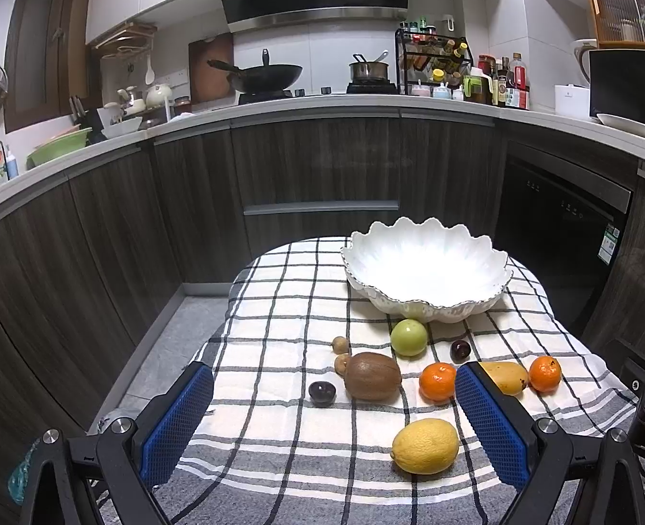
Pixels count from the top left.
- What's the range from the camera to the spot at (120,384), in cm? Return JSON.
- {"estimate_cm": 79.9}
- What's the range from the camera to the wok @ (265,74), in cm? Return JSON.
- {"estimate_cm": 97.9}
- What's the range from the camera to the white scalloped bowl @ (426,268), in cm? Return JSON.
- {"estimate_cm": 53.5}
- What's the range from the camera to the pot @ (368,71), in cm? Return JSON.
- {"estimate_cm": 100.5}
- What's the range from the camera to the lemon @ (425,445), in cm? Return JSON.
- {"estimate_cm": 20.0}
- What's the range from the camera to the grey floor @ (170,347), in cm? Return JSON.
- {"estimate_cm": 104.9}
